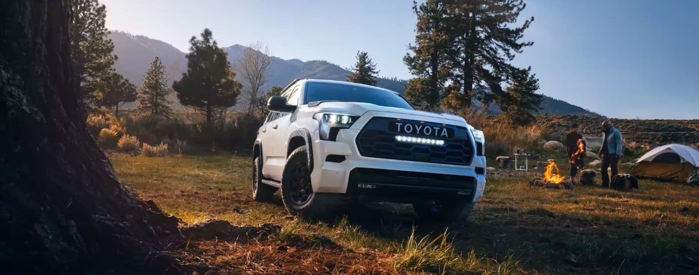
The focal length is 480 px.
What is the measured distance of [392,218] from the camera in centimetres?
604

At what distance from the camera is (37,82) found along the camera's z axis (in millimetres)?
2592

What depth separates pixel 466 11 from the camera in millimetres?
35000

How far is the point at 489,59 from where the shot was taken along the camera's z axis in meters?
35.8

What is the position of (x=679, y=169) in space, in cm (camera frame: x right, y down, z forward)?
(1065, 104, 1544)

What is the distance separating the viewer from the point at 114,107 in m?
56.7

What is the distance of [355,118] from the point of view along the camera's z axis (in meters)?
4.70

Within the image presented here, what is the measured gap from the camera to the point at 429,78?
119ft

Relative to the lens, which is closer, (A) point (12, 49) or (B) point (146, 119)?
(A) point (12, 49)

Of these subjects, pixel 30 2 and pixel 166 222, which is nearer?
pixel 30 2

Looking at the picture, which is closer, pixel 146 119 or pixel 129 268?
pixel 129 268

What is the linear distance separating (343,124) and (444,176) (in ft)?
3.72

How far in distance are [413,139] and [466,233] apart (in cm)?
122

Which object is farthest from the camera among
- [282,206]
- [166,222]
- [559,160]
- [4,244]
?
[559,160]

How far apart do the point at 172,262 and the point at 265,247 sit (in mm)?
676

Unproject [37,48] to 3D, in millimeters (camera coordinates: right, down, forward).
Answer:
(-1702, -483, 2609)

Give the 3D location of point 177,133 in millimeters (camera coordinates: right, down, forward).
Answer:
(-9383, -205, 26188)

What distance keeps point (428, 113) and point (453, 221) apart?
1355mm

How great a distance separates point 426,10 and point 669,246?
1363 inches

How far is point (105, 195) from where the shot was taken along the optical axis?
2795 mm

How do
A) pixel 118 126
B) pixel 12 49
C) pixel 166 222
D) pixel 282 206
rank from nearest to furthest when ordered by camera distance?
pixel 12 49 < pixel 166 222 < pixel 282 206 < pixel 118 126

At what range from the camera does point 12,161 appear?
2.33 metres

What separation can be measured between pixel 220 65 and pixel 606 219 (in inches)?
1585
